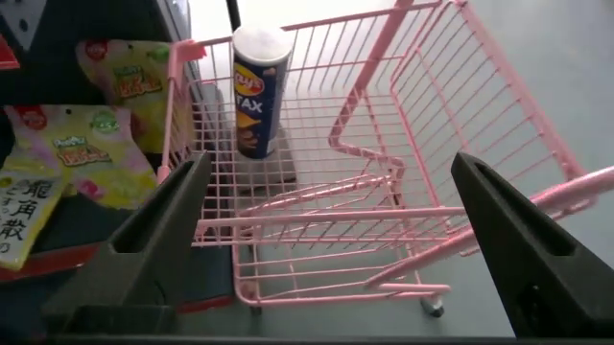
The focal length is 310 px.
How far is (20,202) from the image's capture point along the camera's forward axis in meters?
0.545

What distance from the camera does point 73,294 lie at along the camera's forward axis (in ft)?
0.213

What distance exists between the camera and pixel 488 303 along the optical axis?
102.0 cm

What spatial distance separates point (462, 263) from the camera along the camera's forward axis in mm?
1075

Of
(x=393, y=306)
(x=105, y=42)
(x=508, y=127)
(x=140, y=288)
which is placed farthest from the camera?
(x=508, y=127)

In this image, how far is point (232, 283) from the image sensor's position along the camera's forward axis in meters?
0.901

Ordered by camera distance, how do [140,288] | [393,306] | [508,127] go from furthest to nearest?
[508,127]
[393,306]
[140,288]

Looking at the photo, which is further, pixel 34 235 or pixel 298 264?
pixel 298 264

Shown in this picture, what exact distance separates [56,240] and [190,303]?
423 millimetres

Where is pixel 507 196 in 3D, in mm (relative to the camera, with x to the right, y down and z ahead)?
(62, 7, 98)

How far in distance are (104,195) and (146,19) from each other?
0.300 m

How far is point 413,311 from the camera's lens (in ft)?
3.271

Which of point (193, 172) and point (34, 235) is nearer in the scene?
point (193, 172)

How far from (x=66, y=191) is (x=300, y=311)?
702 millimetres

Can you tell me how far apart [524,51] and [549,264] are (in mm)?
2102

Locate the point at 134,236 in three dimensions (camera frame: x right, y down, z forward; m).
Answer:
(-0.045, 0.017, 0.084)

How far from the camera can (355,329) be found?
0.959 m

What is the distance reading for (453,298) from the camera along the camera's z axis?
3.353 ft

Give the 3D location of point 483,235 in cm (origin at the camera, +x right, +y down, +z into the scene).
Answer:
(5.8, 2.0, 10.4)

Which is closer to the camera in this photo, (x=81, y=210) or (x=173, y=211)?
(x=173, y=211)

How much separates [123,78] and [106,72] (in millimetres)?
28

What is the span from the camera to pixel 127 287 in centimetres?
6.7

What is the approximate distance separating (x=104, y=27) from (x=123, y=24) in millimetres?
28
